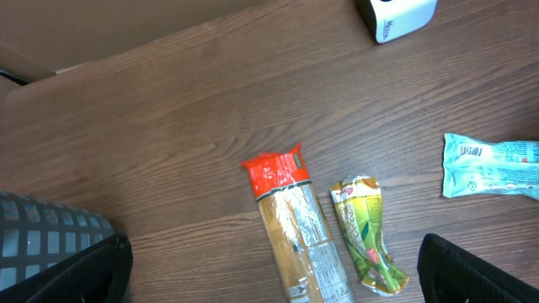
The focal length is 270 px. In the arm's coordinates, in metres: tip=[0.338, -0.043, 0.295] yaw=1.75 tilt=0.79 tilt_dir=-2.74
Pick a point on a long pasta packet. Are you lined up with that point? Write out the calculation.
Long pasta packet: pixel (309, 265)
Spot straight below the gripper: (314, 242)
Offset right in the image ≈ -0.007 m
Offset up in the image ≈ -0.027 m
Image right, in the arm's axes = (cos(yaw), sin(yaw)) = (cos(1.75), sin(1.75)) = (-0.178, 0.984)
Image up, in the arm's axes = (-sin(yaw), cos(yaw)) = (-0.984, -0.178)
Move = offset right · image right + offset up · image up = -0.007 · (-0.178, 0.984) + (-0.027) · (-0.984, -0.178) = (0.028, -0.002) m
Target = tip + move = (0.338, -0.043) + (0.028, -0.002) = (0.366, -0.045) m
Distance to move = √(0.028² + (-0.002)²) = 0.028 m
Lined up (within 0.02 m)? 0.028 ≥ 0.02, so no
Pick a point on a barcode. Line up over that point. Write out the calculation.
Barcode: pixel (470, 151)
Spot straight below the gripper: (314, 242)
Offset right in the image ≈ 0.210 m
Offset up in the image ≈ 0.118 m
Image right, in the arm's axes = (cos(yaw), sin(yaw)) = (cos(1.75), sin(1.75)) = (-0.178, 0.984)
Image up, in the arm's axes = (-sin(yaw), cos(yaw)) = (-0.984, -0.178)
Move = offset right · image right + offset up · image up = 0.210 · (-0.178, 0.984) + 0.118 · (-0.984, -0.178) = (-0.153, 0.186) m
Target = tip + move = (0.338, -0.043) + (-0.153, 0.186) = (0.185, 0.143) m
Distance to move = √((-0.153)² + 0.186²) = 0.241 m
Already lined up (within 0.02 m)? 0.241 ≥ 0.02, so no
